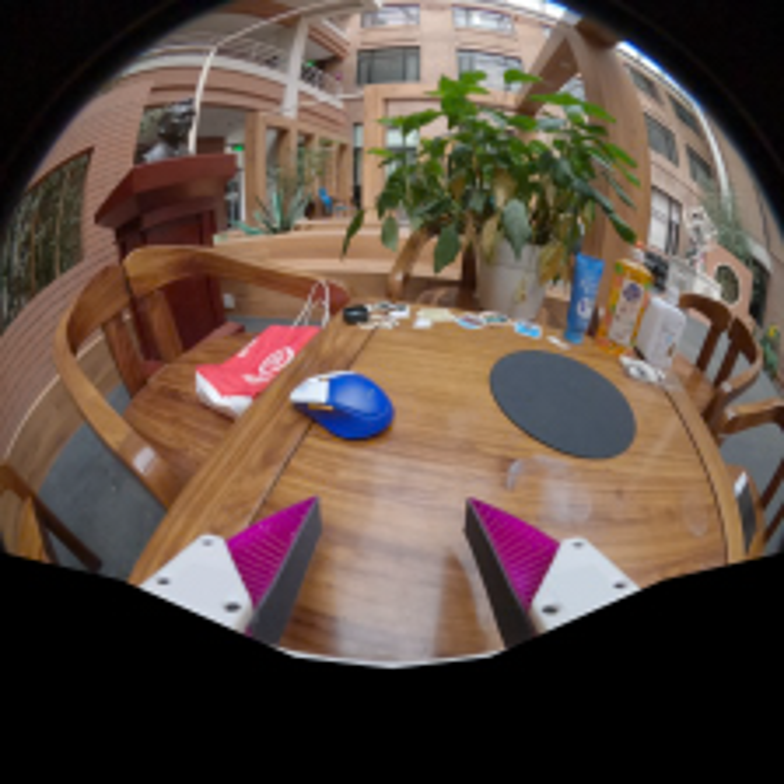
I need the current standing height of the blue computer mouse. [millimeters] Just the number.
39
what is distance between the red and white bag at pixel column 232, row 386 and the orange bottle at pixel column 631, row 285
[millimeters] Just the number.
748
